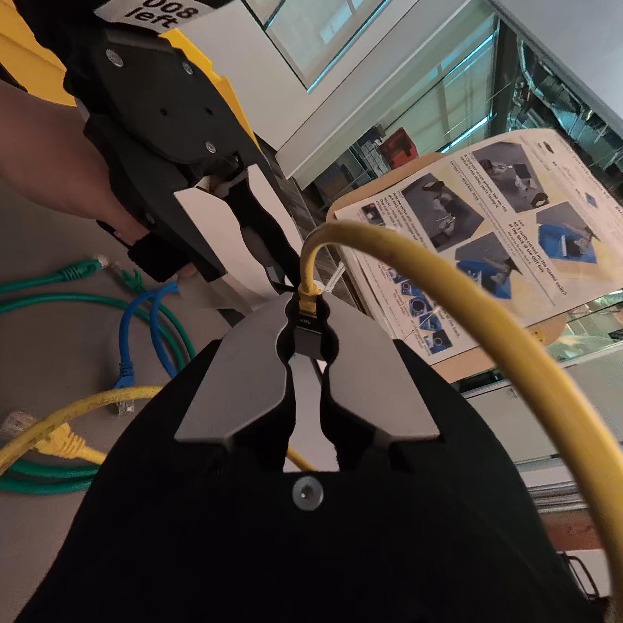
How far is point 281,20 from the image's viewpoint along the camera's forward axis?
2.29m

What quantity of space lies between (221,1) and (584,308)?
15.128 feet

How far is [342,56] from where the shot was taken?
266.6 centimetres

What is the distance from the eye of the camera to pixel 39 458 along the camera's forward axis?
161 millimetres

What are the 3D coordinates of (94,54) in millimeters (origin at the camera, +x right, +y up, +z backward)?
(-80, 95, -96)

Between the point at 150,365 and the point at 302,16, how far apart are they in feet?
11.11

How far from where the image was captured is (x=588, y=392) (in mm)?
3090

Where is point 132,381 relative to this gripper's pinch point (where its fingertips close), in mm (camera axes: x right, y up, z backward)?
(-143, -64, -66)

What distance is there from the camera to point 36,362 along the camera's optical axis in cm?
18.0

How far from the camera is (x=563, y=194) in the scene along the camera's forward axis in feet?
1.26

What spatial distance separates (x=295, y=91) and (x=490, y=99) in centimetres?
339.4

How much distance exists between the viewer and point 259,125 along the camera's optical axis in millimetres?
2963

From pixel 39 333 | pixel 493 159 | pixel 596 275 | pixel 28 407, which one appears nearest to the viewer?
pixel 28 407

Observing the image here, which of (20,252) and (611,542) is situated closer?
(611,542)

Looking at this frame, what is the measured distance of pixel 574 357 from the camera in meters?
2.97

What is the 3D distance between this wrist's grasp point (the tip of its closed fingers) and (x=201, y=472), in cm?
10.0

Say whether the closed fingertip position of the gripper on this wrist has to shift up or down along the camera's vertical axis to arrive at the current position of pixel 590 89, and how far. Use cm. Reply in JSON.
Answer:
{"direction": "up", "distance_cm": 164.1}

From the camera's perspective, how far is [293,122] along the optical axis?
3099 millimetres

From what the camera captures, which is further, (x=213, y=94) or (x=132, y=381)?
(x=132, y=381)

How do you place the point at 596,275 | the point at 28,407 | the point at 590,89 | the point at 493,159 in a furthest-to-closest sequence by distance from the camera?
the point at 590,89, the point at 493,159, the point at 596,275, the point at 28,407

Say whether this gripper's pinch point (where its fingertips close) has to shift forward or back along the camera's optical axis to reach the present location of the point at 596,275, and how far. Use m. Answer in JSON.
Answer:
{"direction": "forward", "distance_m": 0.200}

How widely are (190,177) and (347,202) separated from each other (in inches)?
14.37

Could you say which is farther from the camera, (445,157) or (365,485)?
(445,157)

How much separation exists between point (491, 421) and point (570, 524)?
177.1cm

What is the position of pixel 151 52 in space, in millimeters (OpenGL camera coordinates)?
(-71, 115, -116)

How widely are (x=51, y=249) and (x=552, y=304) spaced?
1.813 feet

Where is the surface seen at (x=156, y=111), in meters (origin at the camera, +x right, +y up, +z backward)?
(-0.066, 0.085, -0.111)
